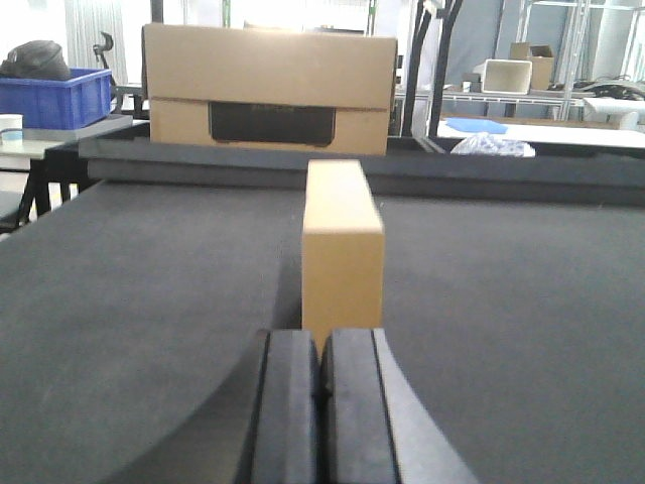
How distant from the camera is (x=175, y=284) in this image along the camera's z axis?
22.75 inches

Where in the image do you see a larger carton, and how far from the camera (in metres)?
(267, 91), 0.962 metres

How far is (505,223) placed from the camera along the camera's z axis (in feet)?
2.84

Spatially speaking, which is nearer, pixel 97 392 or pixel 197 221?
pixel 97 392

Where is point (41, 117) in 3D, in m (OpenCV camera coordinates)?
(-0.852, -0.327, 1.569)

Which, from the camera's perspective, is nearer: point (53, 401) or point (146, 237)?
point (53, 401)

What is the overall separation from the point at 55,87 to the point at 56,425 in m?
1.45

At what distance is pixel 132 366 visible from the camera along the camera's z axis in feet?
1.40

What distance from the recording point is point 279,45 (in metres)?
0.93

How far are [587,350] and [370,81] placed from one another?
63.7 cm

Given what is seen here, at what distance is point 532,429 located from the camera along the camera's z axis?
38.3 cm

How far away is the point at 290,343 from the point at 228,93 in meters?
0.91

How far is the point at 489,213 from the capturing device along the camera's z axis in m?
0.92

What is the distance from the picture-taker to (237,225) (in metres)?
0.78

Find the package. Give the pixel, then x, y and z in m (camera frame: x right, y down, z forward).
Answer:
[343, 253], at (0.020, 0.021, 0.329)

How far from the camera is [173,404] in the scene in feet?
1.26

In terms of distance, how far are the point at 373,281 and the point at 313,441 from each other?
0.26 meters

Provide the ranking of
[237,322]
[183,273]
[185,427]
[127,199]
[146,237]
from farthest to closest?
[127,199] → [146,237] → [183,273] → [237,322] → [185,427]

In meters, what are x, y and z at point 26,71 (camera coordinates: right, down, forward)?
(-0.889, -0.467, 1.548)
